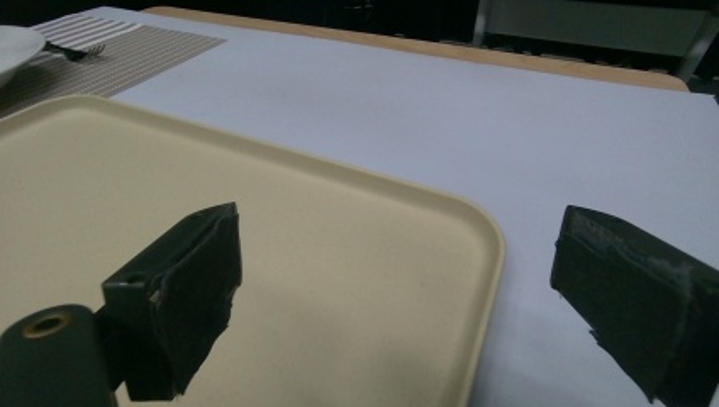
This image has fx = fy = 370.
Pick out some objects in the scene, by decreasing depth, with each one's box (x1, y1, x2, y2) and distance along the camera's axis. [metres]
striped placemat: [0, 14, 224, 117]; 0.426 m
fork: [44, 41, 105, 61]; 0.411 m
beige tray: [0, 97, 504, 407]; 0.181 m

